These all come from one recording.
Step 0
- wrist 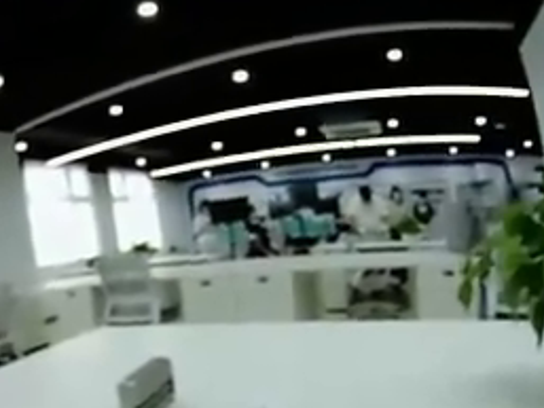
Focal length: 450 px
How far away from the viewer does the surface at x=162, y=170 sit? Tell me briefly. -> It's 5.65 m away.
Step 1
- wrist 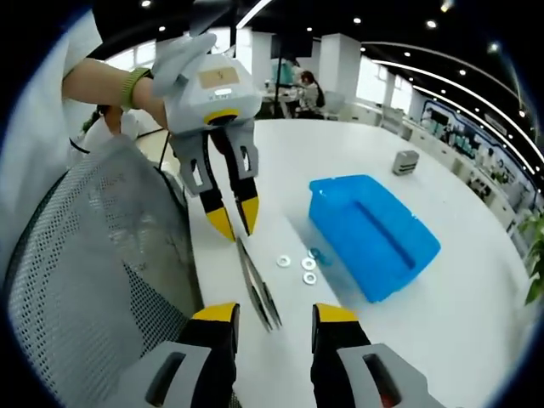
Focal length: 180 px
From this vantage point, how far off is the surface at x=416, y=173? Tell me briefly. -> Depth: 0.43 m.
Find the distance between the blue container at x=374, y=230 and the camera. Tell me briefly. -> Maybe 0.24 m.
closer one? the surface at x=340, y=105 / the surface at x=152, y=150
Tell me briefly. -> The surface at x=340, y=105, I think.
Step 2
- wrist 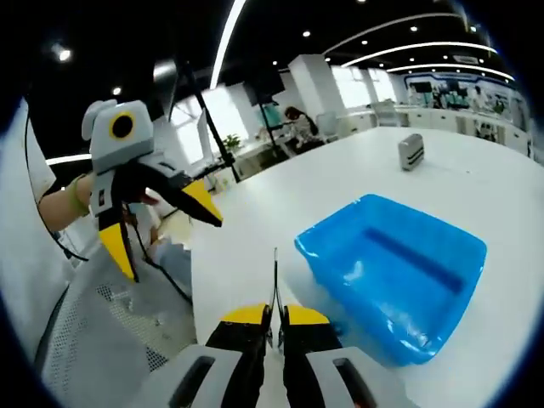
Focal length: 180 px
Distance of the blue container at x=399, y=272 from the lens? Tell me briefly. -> It's roughly 0.15 m from the lens.
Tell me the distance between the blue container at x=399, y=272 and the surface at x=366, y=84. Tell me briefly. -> 6.41 m or so.
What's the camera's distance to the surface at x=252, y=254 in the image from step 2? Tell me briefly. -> Roughly 0.28 m.
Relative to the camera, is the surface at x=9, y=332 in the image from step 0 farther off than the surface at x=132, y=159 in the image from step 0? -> Nope
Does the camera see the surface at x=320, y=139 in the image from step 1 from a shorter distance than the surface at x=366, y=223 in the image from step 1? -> Nope
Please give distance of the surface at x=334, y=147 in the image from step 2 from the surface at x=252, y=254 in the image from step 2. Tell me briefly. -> About 0.63 m.
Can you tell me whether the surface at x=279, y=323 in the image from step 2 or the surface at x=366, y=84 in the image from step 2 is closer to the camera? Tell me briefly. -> The surface at x=279, y=323 in the image from step 2 is the nearer one.
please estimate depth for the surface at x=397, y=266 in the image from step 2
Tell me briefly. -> 0.15 m, roughly.
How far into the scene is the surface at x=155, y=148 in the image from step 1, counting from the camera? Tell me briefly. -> About 2.49 m from the camera.
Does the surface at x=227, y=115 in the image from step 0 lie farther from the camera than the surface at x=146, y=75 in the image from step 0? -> Yep
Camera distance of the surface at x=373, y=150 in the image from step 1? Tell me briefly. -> The camera is 0.52 m from the surface at x=373, y=150 in the image from step 1.
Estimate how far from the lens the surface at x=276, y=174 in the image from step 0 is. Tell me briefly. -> Estimated at 5.87 m.
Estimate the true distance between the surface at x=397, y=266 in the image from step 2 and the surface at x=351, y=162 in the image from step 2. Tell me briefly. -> 0.39 m or so.
